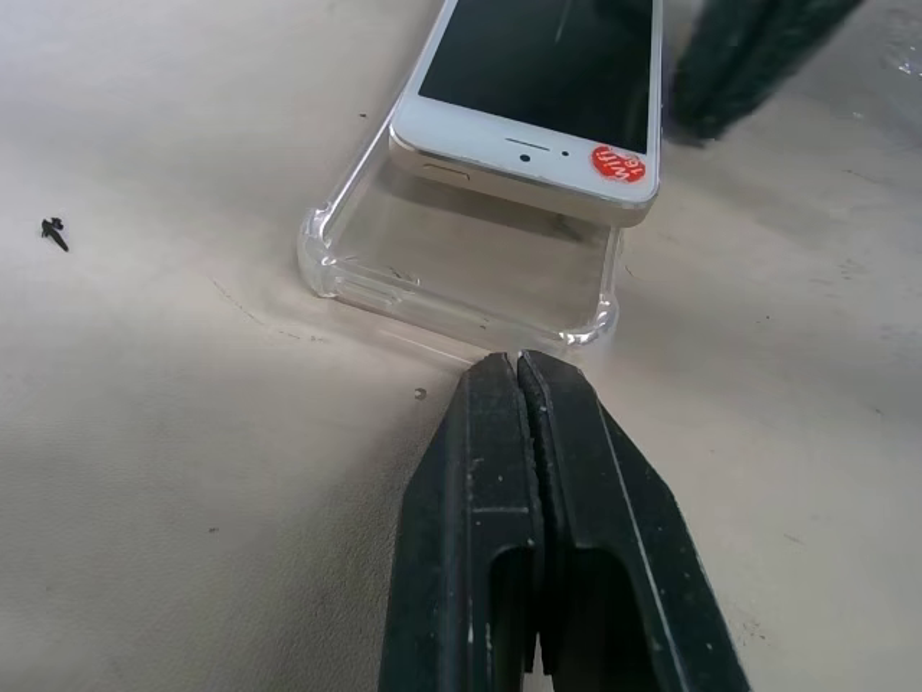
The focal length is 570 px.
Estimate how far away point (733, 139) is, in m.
0.149
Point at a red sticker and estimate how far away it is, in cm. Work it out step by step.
Pixel: (625, 169)
Edge pixels: (591, 155), (643, 176)
Apparent size = sqrt((643 - 591)^2 + (176 - 155)^2) = 56 px
Physical size ≈ 1.1 cm
Distance from the camera = focal length * physical size / apparent size = 570 * 1.1 / 56 = 11.2 cm
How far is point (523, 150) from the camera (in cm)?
11.1
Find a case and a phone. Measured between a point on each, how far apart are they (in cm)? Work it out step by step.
Case: at (497, 274), depth ≈ 11.5 cm
Phone: at (529, 101), depth ≈ 11.8 cm
Difference across the image ≈ 3.7 cm
Depth difference = 11.8 - 11.5 = 0.3 cm
Straight-line distance = sqrt(difference across the image^2 + depth difference^2) = sqrt(3.7^2 + 0.3^2) = 3.7 cm
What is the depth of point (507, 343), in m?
0.108
